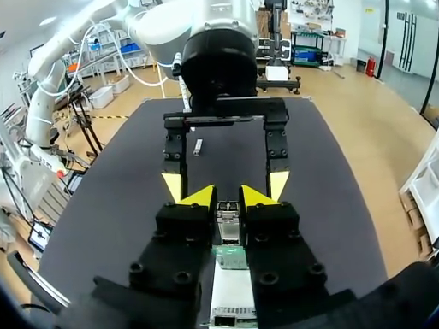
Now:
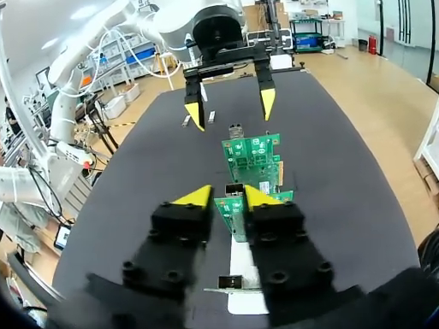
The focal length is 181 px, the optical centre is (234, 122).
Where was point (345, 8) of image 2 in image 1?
[348, 27]
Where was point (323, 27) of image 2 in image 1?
[324, 43]
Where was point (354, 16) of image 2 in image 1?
[357, 36]
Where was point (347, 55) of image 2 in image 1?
[343, 75]
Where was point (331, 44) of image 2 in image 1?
[329, 60]
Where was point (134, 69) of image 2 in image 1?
[127, 59]
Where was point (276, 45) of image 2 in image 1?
[275, 56]
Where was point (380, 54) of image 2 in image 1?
[377, 77]
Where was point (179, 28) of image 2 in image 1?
[169, 41]
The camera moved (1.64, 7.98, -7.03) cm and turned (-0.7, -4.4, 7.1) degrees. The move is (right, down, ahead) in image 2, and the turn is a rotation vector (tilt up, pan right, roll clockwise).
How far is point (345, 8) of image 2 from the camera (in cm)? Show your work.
Same point in image 1: (348, 27)
Lens distortion: too large to triangulate
Depth ≈ 303.6 cm
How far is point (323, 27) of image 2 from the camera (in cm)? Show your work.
Same point in image 1: (324, 43)
Lens distortion: too large to triangulate
Depth ≈ 331.4 cm
